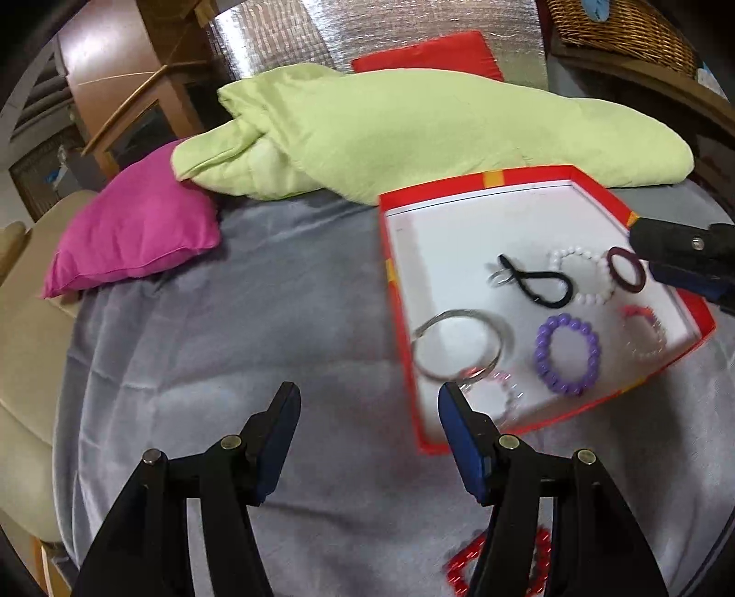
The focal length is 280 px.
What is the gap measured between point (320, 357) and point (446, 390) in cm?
12.9

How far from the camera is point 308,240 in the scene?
34.6 cm

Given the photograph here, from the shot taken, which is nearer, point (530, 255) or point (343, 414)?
point (343, 414)

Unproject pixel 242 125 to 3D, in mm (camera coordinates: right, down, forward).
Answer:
(-170, -259, 292)

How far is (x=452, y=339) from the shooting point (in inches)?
7.74

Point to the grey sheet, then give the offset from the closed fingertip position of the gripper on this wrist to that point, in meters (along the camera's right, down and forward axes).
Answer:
[229, 321], offset (-0.153, -0.027, 0.156)

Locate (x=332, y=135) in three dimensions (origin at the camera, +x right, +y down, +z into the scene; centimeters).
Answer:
(-3.8, -19.9, 26.5)

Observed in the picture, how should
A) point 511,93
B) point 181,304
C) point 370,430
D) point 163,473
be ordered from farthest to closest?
point 181,304, point 511,93, point 370,430, point 163,473

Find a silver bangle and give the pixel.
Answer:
[456, 345]

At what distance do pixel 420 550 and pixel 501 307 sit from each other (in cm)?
17.7

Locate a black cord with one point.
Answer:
(540, 286)

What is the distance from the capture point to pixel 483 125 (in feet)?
0.836

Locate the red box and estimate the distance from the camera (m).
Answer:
[402,328], 0.189 m

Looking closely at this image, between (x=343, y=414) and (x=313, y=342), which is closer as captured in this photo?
(x=343, y=414)

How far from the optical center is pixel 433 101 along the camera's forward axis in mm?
248

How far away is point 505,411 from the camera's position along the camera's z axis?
6.03 inches

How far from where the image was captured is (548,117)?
239 millimetres

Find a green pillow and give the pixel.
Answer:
[413,137]

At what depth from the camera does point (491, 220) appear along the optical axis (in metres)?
0.261

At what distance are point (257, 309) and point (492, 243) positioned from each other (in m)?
0.246

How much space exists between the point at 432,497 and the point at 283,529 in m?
0.098

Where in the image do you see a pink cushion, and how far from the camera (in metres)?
(133, 234), 0.308 metres

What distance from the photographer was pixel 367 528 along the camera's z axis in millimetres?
132
